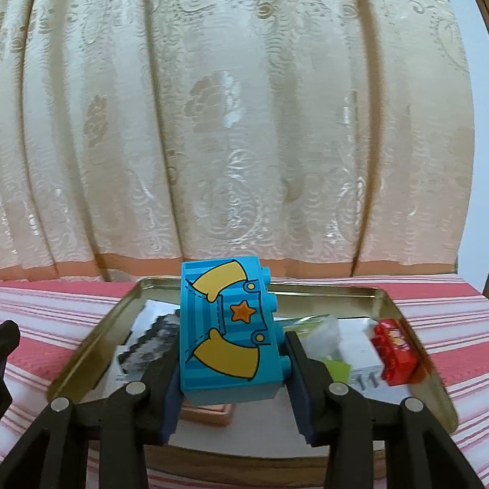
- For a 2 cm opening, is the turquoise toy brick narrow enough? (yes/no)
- No
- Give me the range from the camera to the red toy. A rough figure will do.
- Estimated at 19 cm.
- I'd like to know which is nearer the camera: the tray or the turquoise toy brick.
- That's the turquoise toy brick.
